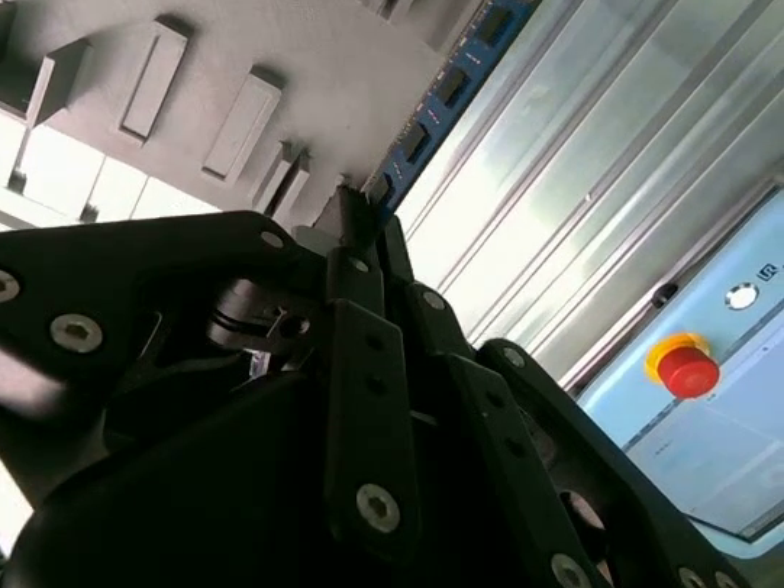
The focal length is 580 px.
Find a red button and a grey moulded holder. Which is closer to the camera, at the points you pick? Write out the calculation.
Red button: at (687, 370), depth ≈ 31.4 cm
Grey moulded holder: at (29, 93), depth ≈ 25.6 cm
Compare the depths: 25.6 < 31.4
Closer to the camera: grey moulded holder
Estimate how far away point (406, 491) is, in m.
0.07
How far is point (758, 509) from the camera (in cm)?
41.0
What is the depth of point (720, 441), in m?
0.37
